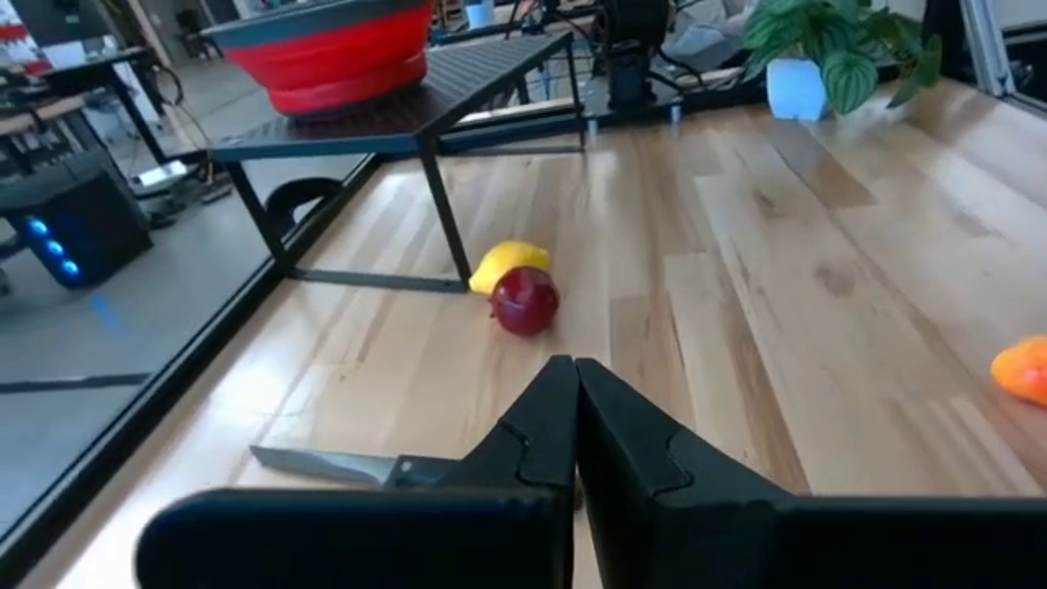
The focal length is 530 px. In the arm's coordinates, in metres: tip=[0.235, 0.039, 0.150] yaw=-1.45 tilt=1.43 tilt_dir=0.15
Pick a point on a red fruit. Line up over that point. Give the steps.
Red fruit: pixel (525, 296)
Spot straight below the gripper: below the picture
Error right in the picture ≈ -0.033 m
Error up in the picture ≈ 0.228 m
Picture right, in the arm's axes = (cos(yaw), sin(yaw)) = (cos(-1.45), sin(-1.45)) = (0.121, -0.993)
Picture up, in the arm's axes = (-sin(yaw), cos(yaw)) = (0.993, 0.121)
Move = error right × picture right + error up × picture up = -0.033 × (0.121, -0.993) + 0.228 × (0.993, 0.121) = (0.222, 0.060) m
Goal = tip + move = (0.235, 0.039) + (0.222, 0.060) = (0.457, 0.099) m
Distance to move = √(0.222² + 0.060²) = 0.230 m
Lined up to begin with (within 0.02 m)? 0.230 ≥ 0.02, so no
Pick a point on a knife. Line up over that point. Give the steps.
Knife: pixel (404, 472)
Spot straight below the gripper: below the picture
Error right in the picture ≈ -0.106 m
Error up in the picture ≈ 0.117 m
Picture right, in the arm's axes = (cos(yaw), sin(yaw)) = (cos(-1.45), sin(-1.45)) = (0.121, -0.993)
Picture up, in the arm's axes = (-sin(yaw), cos(yaw)) = (0.993, 0.121)
Move = error right × picture right + error up × picture up = -0.106 × (0.121, -0.993) + 0.117 × (0.993, 0.121) = (0.103, 0.119) m
Goal = tip + move = (0.235, 0.039) + (0.103, 0.119) = (0.338, 0.158) m
Distance to move = √(0.103² + 0.119²) = 0.157 m
Lined up to begin with (within 0.02 m)? 0.157 ≥ 0.02, so no
